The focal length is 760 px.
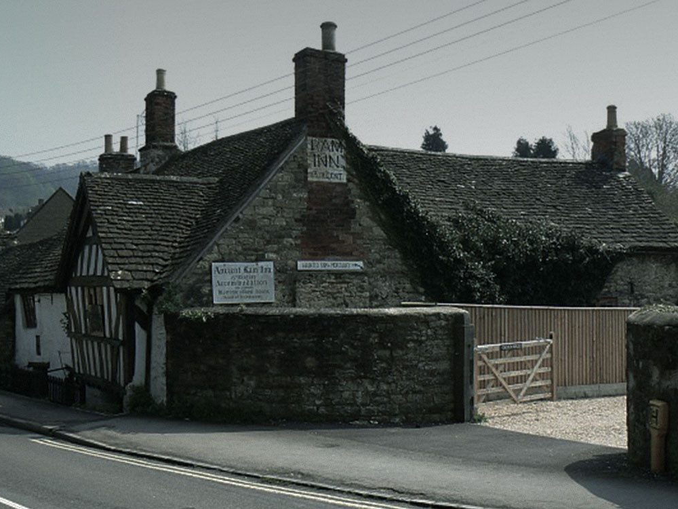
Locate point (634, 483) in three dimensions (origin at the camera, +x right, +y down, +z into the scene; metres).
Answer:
(3.64, 2.82, 9.47)

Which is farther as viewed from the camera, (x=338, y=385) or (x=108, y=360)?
(x=108, y=360)

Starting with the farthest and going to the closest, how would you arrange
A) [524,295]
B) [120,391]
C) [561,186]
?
[561,186], [524,295], [120,391]

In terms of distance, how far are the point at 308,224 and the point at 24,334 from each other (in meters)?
11.8

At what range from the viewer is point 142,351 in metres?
16.4

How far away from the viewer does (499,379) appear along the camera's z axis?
15681mm

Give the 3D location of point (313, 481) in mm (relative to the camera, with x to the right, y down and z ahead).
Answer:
(-335, 2979, 9948)

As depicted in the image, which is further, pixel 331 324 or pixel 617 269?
pixel 617 269

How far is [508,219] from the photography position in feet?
75.7

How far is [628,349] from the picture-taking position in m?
10.9

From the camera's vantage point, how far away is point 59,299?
21.6m

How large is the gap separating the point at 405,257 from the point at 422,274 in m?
0.66

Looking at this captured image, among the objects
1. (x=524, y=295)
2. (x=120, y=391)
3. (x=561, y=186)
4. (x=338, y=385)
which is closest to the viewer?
(x=338, y=385)

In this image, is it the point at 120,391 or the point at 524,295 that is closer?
the point at 120,391

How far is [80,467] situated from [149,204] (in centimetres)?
868

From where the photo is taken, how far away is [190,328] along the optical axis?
15.0 metres

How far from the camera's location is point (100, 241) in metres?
16.9

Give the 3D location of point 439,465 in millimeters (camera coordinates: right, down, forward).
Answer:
(1401, 2952, 10674)

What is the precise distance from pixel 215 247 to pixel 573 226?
495 inches

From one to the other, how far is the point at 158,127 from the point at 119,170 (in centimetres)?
371

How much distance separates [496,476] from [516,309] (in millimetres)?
7665

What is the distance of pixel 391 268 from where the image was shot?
62.9 feet

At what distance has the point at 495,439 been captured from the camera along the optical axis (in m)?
12.5
